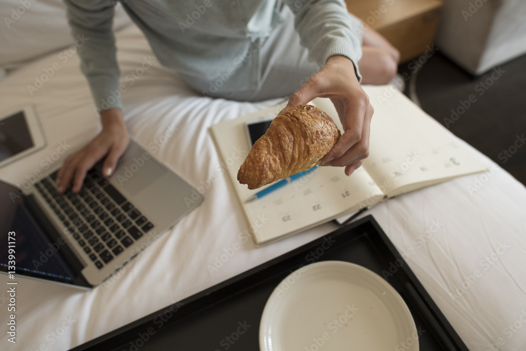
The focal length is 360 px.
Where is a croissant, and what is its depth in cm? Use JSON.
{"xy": [289, 146], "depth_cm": 38.4}
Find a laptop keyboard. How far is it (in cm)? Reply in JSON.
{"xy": [96, 217], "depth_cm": 59.8}
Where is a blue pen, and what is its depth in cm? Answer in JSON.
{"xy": [279, 184], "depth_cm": 56.2}
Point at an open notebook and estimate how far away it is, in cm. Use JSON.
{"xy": [368, 185], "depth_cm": 55.0}
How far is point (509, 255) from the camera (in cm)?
49.4
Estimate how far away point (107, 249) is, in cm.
55.5
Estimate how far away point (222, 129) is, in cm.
65.1
